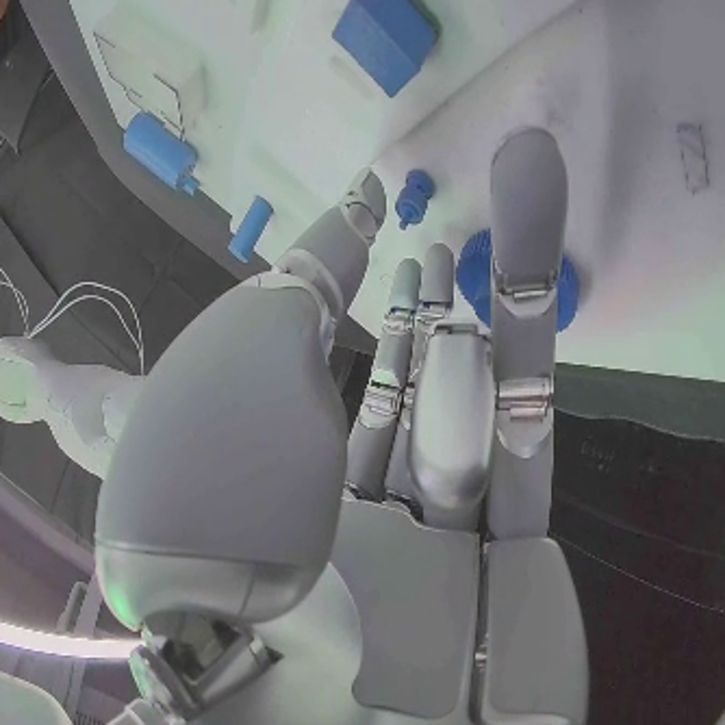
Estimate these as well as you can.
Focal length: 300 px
### Looking at this photo, is point (159,320) farther from the camera than point (352,5)?
yes

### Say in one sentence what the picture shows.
The picture shows a grey robotic hand extended over a light-coloured surface with assorted blue parts on it.

### which of the small blue peg at pixel (413,196) and point (415,96) does the camera see from farther away
Tell me briefly.
That would be the small blue peg at pixel (413,196).

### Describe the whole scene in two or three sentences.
A grey robotic hand with jointed fingers reaches over a pale work surface, seen from a camera near its wrist. Several blue objects are spread across the surface, including a block, cylindrical pieces, a small knobbed part and a round ridged piece partly hidden behind a finger. Dark flooring or fabric, white cables and a glowing strip of light are visible around the edges.

